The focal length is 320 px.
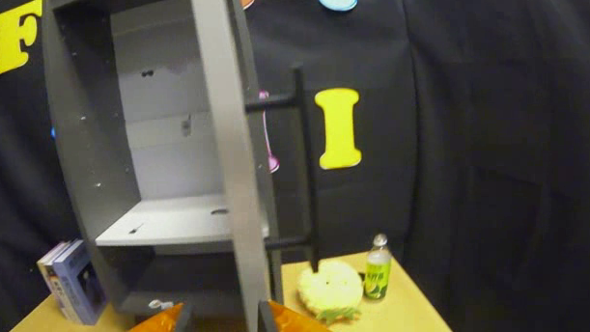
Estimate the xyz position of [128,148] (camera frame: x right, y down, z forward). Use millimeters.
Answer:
(-438, -57, 758)

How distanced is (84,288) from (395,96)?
123.9 cm

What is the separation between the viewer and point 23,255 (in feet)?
2.70

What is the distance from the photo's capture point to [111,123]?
67.4 centimetres

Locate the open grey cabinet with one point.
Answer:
(102, 100)

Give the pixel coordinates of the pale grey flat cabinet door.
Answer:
[218,100]

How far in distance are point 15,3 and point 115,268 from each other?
48.02 inches

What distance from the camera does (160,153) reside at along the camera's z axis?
2.543 ft

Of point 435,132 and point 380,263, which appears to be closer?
point 380,263

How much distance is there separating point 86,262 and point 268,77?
86.2 centimetres

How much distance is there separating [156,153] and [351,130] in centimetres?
66.4

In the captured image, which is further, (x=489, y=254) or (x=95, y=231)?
(x=489, y=254)

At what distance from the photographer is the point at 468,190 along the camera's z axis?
1.05 m

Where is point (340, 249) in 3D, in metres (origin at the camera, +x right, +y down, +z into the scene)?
(0.188, 0.369, 1.198)

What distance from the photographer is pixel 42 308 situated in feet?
2.24

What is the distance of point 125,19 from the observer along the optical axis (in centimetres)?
68.2

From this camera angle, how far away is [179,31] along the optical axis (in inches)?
28.07

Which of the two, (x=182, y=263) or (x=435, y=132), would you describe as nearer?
(x=182, y=263)

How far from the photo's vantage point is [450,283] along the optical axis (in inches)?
44.53
